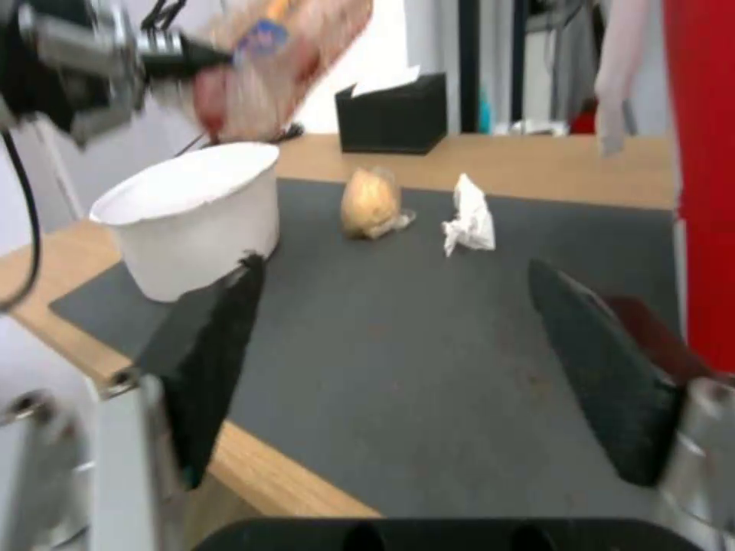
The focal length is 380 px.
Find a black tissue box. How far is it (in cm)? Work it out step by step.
Pixel: (402, 119)
Endpoints: (339, 124), (445, 112)
Size in pixels = √((445 − 339)² + (124 − 112)²) = 107 px
Physical size ≈ 21.9 cm
Depth = focal length × physical size ÷ size in pixels = 380 × 21.9 ÷ 107 = 77.8 cm
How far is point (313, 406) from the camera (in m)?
0.305
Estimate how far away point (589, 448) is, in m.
0.238
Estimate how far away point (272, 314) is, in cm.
40.4
